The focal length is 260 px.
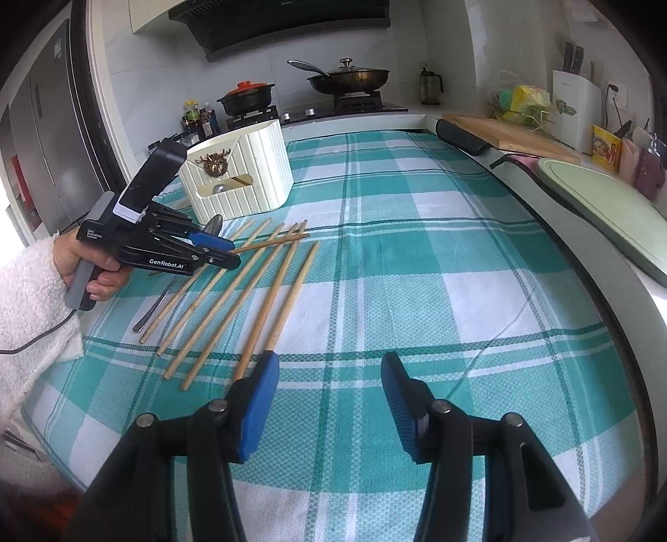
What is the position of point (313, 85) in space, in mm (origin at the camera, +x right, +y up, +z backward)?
(-58, 791, -769)

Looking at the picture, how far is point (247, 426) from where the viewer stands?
2.77 inches

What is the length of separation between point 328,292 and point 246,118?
1.010 metres

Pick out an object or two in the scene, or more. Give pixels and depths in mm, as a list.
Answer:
- teal-and-white checked cloth [417, 259]: 242 mm

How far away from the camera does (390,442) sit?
131mm

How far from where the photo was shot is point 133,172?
0.685 m

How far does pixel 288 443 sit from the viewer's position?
0.458 feet

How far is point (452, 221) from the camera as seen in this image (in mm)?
279

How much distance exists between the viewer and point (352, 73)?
65.5 cm

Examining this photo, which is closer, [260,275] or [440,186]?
[260,275]

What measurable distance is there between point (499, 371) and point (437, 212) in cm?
22.1

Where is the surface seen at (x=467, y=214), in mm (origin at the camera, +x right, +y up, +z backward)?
(180, 96, -287)

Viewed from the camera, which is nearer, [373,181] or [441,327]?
[441,327]

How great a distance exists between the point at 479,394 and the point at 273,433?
139 millimetres

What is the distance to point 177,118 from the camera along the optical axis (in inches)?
35.29

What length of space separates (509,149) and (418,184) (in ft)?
0.591

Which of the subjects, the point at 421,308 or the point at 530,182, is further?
the point at 530,182

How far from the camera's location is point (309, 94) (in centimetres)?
101.5
